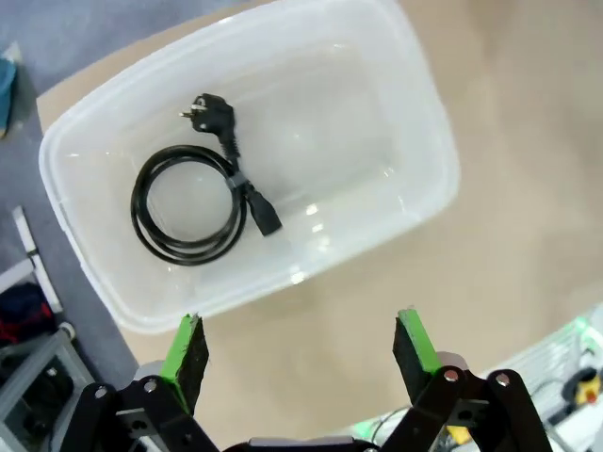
[request] I want to know how far the spot at x=499, y=315 is from the camera.
[reply] 0.457m
[request] Is the spot at x=484, y=308 out past 0.8m from the camera? Yes or no?
[reply] no
[request] Where along the depth axis is the spot at x=19, y=218, counting from the camera?
[reply] 1.155m
